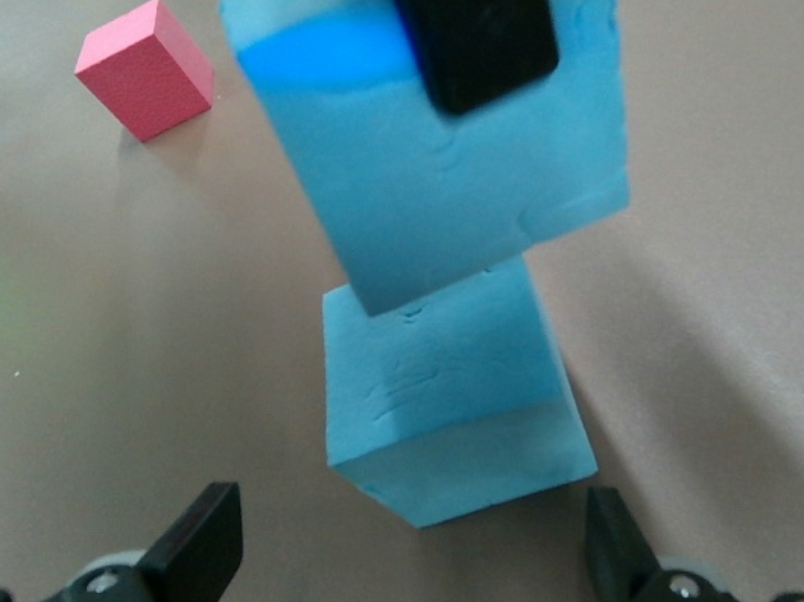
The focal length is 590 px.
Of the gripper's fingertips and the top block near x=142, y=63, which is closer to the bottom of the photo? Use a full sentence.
The gripper's fingertips are nearer the bottom of the photo than the top block near x=142, y=63.
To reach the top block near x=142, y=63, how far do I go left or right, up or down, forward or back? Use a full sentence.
Relative to the gripper's fingertips, the top block near x=142, y=63 is positioned 7.8 inches left, 7.1 inches up and 9.8 inches forward.
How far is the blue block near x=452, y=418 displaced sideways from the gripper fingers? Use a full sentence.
Relative to the jaws, the side-to-side position of the blue block near x=452, y=418 is 0.4 inches right.
